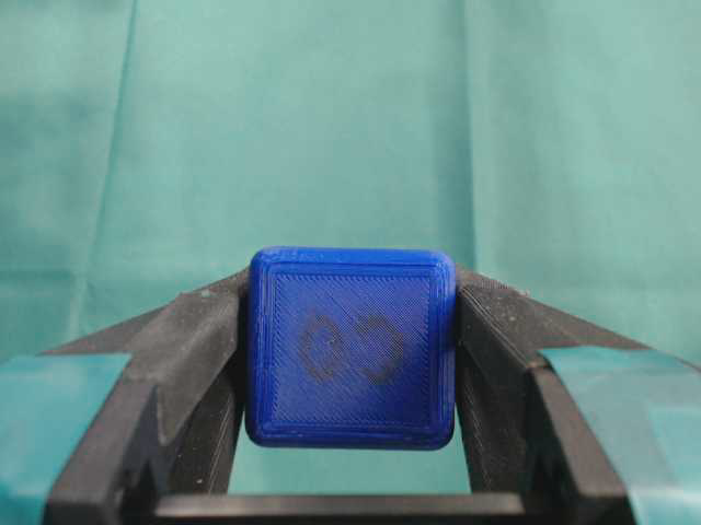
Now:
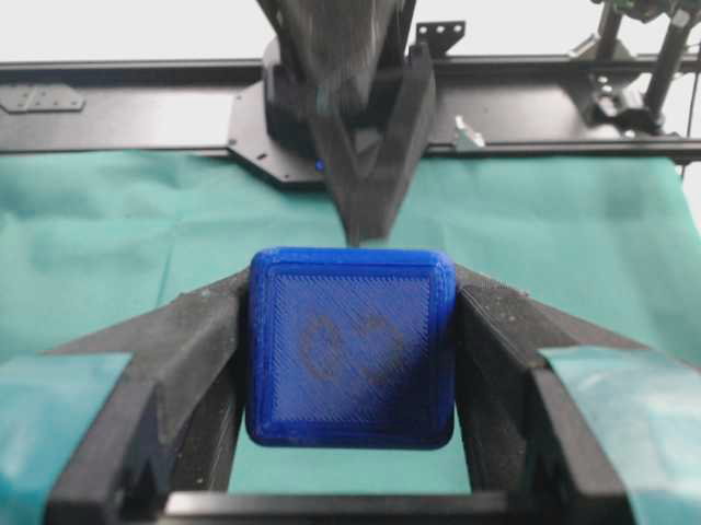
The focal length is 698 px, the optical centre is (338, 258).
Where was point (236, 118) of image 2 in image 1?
out of view
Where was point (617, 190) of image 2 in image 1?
out of view
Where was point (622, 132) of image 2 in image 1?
out of view
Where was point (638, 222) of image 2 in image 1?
out of view
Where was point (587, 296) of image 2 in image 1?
[616, 66]
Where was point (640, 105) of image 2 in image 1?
out of view
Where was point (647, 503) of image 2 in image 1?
on the gripper
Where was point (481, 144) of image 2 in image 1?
out of view
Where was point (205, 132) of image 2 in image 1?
out of view
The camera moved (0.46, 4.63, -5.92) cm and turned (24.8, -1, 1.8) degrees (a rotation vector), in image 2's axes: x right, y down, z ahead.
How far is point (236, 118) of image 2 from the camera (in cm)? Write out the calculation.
In image 1: out of view, so can't triangulate
Depth by eye ≈ 71.5 cm
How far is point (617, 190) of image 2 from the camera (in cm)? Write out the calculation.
In image 1: out of view, so can't triangulate
Depth by eye ≈ 66.7 cm
